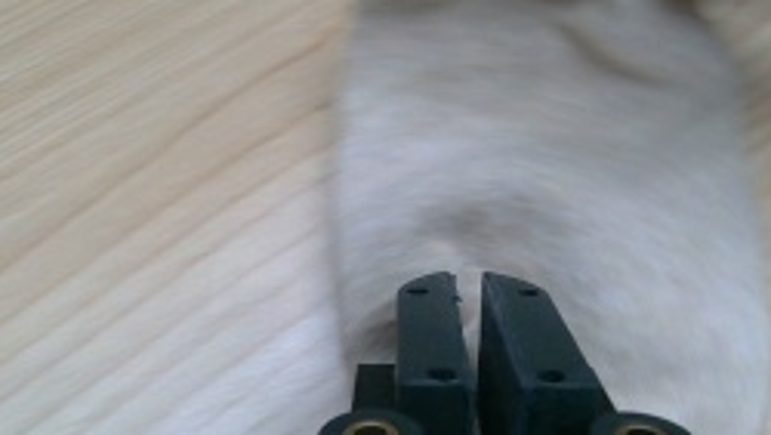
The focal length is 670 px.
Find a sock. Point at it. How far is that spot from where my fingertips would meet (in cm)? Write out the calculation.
Where the fingertips would meet: pixel (458, 337), depth: about 11.4 cm
Sock: pixel (544, 165), depth: about 11.9 cm
Ahead = object depth - fingertip depth = 11.9 - 11.4 = 0.5 cm
Right of the fingertips: about 1.6 cm
Down from the fingertips: about -3.0 cm
Straight-line distance = sqrt(ahead^2 + right^2 + down^2) = sqrt(0.5^2 + 1.6^2 + (-3.0)^2) = 3.4 cm
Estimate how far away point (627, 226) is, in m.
0.110
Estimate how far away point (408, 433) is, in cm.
6.9
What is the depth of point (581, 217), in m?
0.111
